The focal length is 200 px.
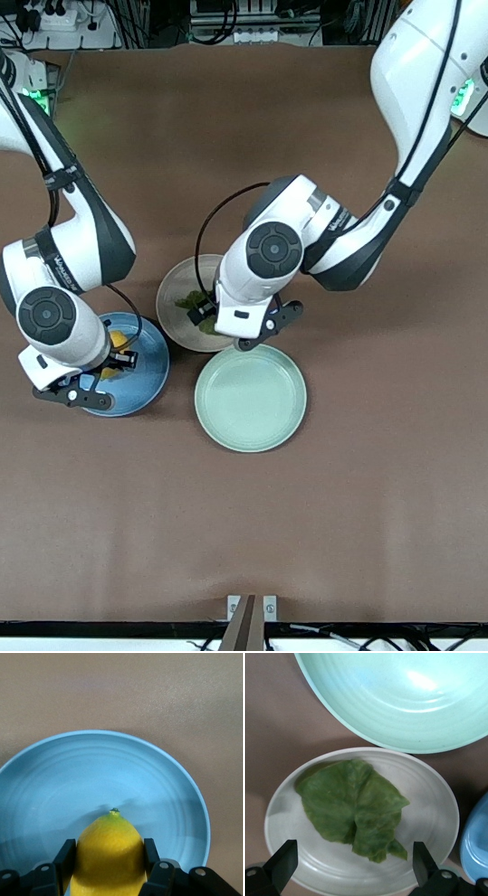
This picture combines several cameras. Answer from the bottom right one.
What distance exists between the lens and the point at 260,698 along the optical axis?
6.44 inches

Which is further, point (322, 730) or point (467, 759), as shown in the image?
point (467, 759)

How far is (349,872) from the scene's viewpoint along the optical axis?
0.805 feet

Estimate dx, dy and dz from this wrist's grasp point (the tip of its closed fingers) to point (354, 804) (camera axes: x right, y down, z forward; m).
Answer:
(-0.002, -0.036, 0.022)

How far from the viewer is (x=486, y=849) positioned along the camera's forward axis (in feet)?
0.803

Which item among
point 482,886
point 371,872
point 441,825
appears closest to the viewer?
point 482,886

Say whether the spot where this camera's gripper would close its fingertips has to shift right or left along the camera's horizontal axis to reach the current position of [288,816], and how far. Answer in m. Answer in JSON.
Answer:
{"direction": "left", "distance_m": 0.070}

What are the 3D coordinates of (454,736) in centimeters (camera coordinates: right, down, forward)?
(7.5, -3.3, 16.7)

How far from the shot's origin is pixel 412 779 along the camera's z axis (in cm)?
19.5

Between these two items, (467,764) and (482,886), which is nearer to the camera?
(482,886)

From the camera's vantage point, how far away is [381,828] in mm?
200

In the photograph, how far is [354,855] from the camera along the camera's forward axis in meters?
0.238

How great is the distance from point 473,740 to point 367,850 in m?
0.147

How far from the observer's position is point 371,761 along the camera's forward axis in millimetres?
182

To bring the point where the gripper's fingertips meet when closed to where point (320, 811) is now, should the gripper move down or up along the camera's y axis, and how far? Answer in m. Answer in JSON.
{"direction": "up", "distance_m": 0.027}

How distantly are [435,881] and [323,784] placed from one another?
119 mm

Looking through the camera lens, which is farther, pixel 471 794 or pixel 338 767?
pixel 471 794

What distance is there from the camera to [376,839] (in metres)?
0.203

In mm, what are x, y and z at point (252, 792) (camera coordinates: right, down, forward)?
(-117, 19, 200)

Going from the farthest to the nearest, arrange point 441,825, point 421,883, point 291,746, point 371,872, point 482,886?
point 371,872, point 441,825, point 291,746, point 421,883, point 482,886

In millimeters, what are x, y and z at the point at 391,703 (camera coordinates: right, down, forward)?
(21, -60, 165)

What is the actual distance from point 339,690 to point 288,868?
134 mm

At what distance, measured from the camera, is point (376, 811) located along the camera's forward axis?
190mm

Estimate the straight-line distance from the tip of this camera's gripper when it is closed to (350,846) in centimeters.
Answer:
7.2

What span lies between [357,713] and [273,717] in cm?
7.5

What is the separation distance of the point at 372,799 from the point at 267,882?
10.7 cm

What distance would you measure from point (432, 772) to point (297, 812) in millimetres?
140
